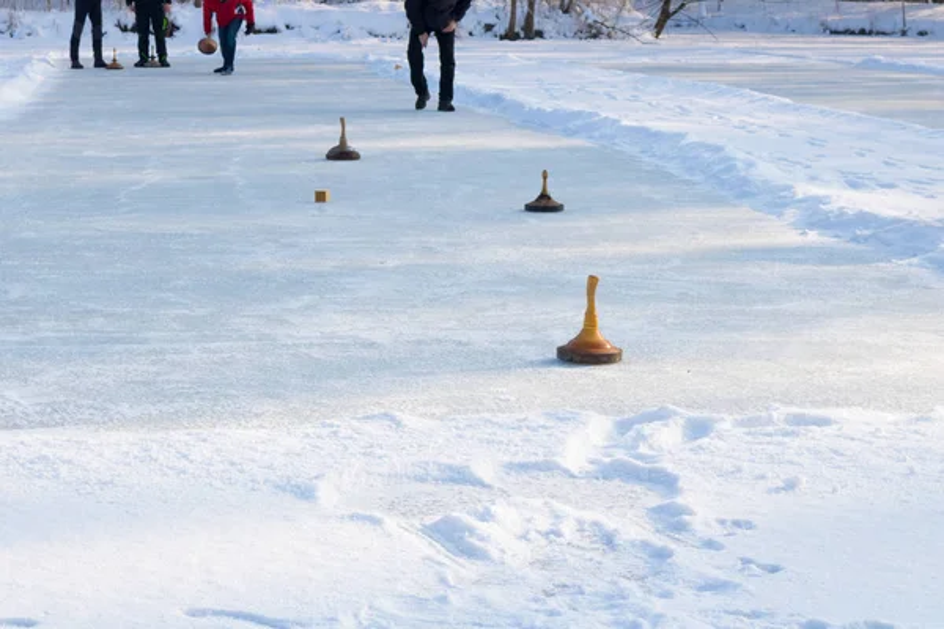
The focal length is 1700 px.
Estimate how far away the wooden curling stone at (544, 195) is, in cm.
899.2
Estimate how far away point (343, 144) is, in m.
11.750
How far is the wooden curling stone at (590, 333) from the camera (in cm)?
525.4
